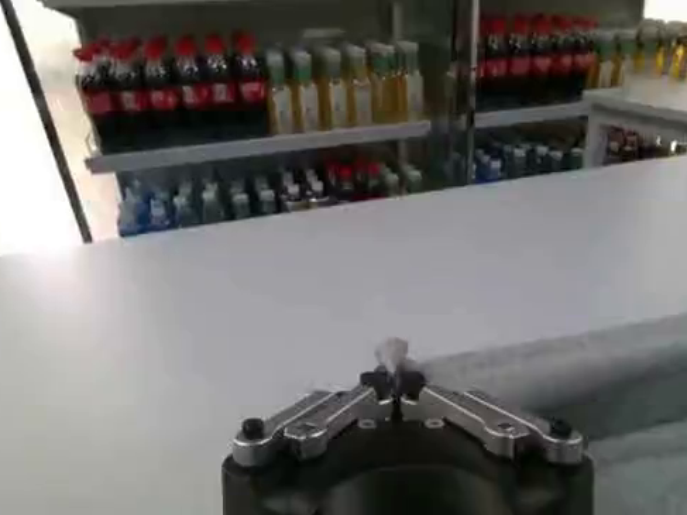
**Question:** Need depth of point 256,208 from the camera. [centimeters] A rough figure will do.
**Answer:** 135

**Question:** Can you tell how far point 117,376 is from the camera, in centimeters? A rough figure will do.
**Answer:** 30

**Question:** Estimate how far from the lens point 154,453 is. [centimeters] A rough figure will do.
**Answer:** 24

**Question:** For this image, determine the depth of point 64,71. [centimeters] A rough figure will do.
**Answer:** 149

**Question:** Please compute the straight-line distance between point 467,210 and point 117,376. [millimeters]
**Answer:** 366

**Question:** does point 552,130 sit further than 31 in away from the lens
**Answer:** Yes

